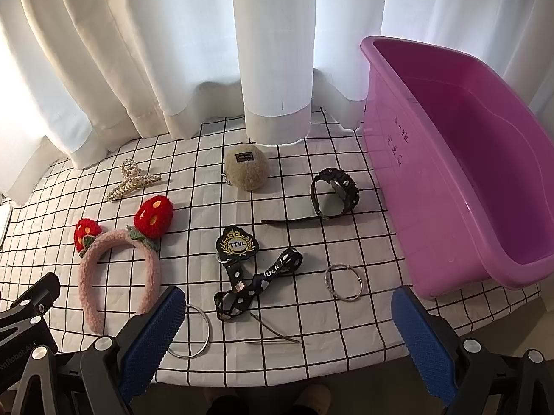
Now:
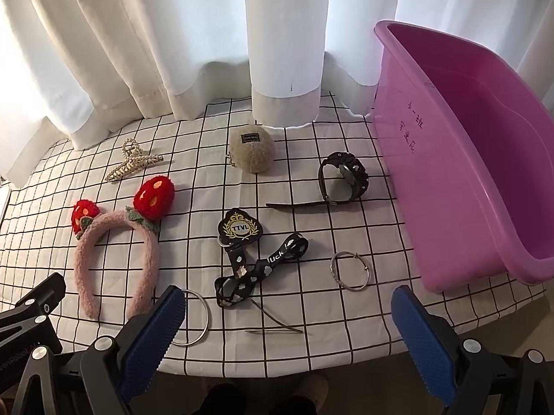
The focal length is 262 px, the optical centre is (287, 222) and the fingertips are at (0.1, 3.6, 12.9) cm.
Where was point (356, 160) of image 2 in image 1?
[346, 176]
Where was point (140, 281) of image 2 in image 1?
[142, 296]
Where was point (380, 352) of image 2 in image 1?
[375, 358]
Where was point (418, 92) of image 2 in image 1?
[402, 107]
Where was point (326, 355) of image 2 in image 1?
[323, 363]
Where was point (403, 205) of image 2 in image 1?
[393, 216]
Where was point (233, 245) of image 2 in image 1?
[231, 261]
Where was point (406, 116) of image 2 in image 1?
[392, 131]
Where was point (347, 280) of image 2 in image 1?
[341, 291]
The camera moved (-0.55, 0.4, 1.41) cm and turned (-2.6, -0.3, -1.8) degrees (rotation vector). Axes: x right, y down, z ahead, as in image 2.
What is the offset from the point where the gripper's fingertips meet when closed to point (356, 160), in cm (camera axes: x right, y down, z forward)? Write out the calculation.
In image 1: (346, 176)
Lens distortion: small
Without the rotation = (346, 176) rotated by (2.6, 0.3, 1.8) degrees = (350, 166)
Parallax in x = 350 - 356 = -6 px, too small to triangulate
Depth ≈ 31.3 cm
Right of the camera ≈ 8.7 cm
Down from the camera ≈ -7.7 cm
Offset = (right, down, depth) - fingertips = (8.7, -7.7, 31.3) - (0.1, 3.6, 12.9) = (8.6, -11.3, 18.4) cm
Between the fingers? no
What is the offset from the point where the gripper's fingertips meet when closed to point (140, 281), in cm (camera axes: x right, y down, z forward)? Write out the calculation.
In image 1: (142, 296)
Lens distortion: too large to triangulate
Depth ≈ 28.1 cm
Right of the camera ≈ -18.2 cm
Down from the camera ≈ 7.3 cm
Offset = (right, down, depth) - fingertips = (-18.2, 7.3, 28.1) - (0.1, 3.6, 12.9) = (-18.3, 3.7, 15.2) cm
Between the fingers? no
